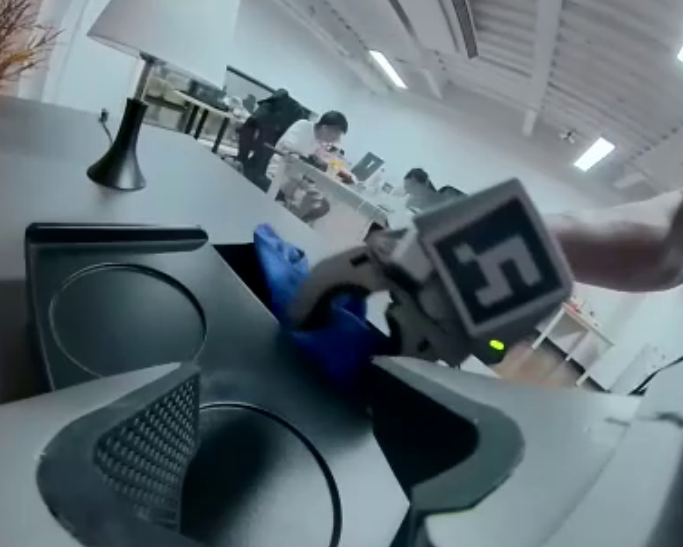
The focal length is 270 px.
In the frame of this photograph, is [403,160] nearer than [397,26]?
No

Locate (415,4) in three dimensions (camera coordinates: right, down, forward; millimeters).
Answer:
(878, -2491, 1888)

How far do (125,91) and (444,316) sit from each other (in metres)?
3.613

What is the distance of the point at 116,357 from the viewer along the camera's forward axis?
11.2cm

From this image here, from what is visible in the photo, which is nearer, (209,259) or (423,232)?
(423,232)

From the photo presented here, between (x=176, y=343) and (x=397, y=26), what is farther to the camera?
(x=397, y=26)

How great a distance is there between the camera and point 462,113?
3.697 m

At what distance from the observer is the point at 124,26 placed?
0.535 feet

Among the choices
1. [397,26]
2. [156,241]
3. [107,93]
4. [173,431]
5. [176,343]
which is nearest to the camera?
[173,431]

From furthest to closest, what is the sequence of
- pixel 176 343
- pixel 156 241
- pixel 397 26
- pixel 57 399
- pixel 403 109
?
1. pixel 403 109
2. pixel 397 26
3. pixel 156 241
4. pixel 176 343
5. pixel 57 399

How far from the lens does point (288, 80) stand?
3.219 metres

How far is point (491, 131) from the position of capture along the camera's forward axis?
3.627 metres

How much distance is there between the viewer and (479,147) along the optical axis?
373.5cm

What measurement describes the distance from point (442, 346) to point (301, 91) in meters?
4.304

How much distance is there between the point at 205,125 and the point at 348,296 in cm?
353.2

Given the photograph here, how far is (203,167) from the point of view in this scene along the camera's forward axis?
1.928 feet

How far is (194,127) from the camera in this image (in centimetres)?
270.7

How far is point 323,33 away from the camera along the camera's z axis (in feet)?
9.225

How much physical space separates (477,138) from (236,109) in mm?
3460

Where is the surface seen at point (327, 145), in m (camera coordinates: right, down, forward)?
(-0.078, -0.902, 1.809)

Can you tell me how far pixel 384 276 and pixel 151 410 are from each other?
147mm

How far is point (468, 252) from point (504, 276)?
22 millimetres

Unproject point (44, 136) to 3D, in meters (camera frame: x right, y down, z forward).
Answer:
(-0.533, -0.229, 0.271)
